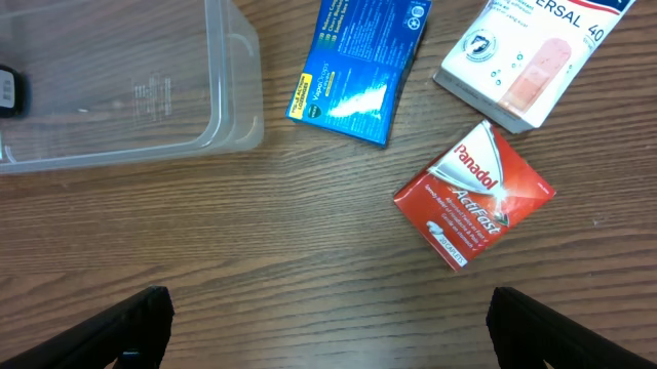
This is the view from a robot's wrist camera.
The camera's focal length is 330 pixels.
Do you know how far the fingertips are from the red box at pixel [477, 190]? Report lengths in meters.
0.179 meters.
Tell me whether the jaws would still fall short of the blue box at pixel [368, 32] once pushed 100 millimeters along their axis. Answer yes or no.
Yes.
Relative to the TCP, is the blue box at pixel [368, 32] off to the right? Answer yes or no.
Yes.
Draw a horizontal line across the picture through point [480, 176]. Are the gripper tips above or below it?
Below.
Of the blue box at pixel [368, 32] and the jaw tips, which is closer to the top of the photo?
The blue box at pixel [368, 32].
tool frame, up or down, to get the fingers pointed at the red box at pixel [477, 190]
Down.
